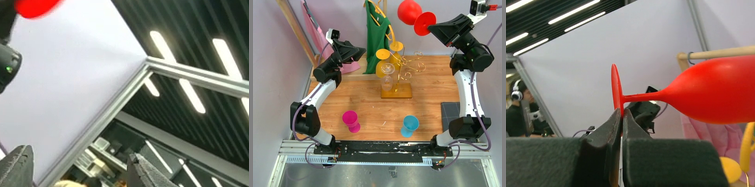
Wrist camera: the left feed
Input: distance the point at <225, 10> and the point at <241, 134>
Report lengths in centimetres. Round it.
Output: Approx. 178 cm.
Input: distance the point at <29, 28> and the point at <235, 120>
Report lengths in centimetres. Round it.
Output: Approx. 341 cm.
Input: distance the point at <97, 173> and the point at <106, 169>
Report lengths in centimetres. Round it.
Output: Approx. 15 cm.
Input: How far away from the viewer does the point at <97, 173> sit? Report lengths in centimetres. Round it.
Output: Approx. 529 cm.
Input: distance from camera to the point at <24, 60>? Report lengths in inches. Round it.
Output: Approx. 34 in.
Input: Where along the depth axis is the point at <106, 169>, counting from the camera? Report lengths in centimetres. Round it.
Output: Approx. 529 cm.
